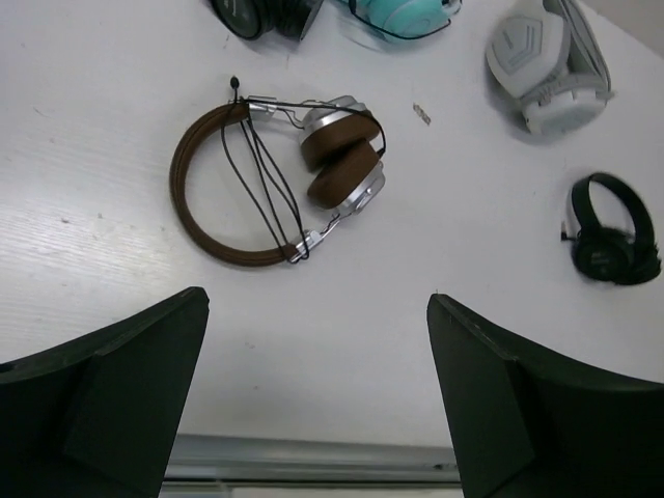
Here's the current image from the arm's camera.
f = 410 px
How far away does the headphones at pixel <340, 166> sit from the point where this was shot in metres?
about 0.366m

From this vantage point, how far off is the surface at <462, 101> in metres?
about 0.527m

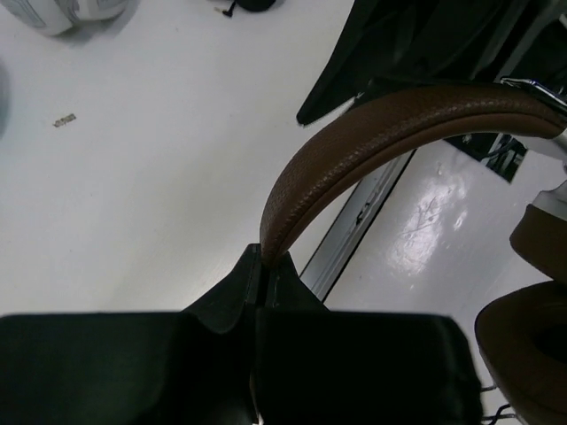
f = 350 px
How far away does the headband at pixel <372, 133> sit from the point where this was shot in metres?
about 0.106m

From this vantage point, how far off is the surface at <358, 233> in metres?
about 0.458m

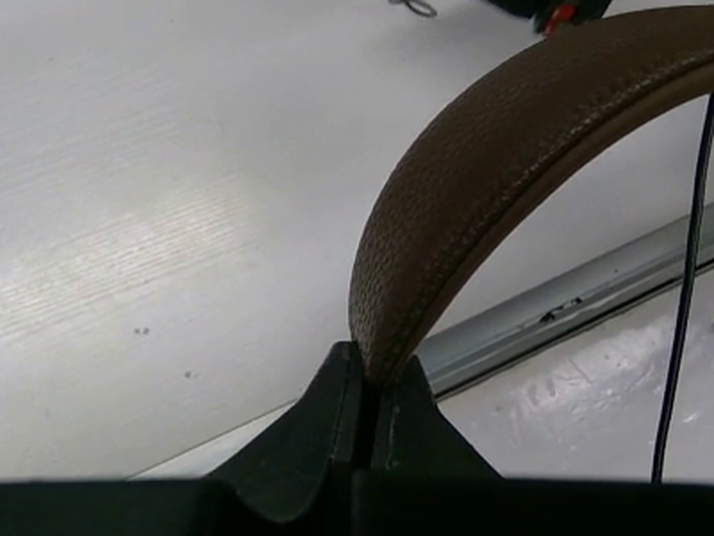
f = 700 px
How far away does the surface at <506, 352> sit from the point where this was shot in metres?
about 0.494m

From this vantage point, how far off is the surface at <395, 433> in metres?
about 0.095m

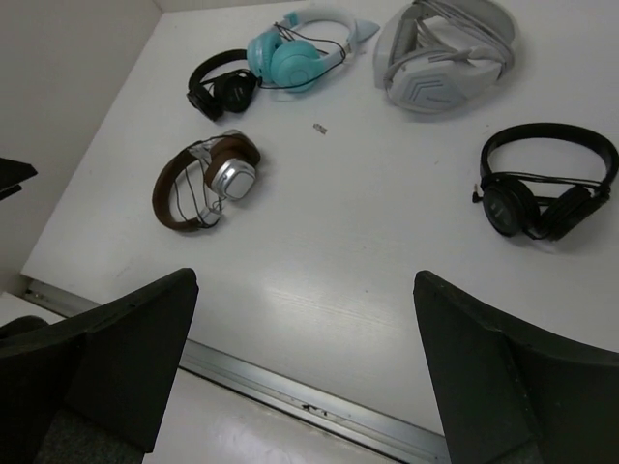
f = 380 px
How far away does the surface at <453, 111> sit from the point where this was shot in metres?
about 0.567m

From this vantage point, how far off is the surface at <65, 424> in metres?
about 0.074m

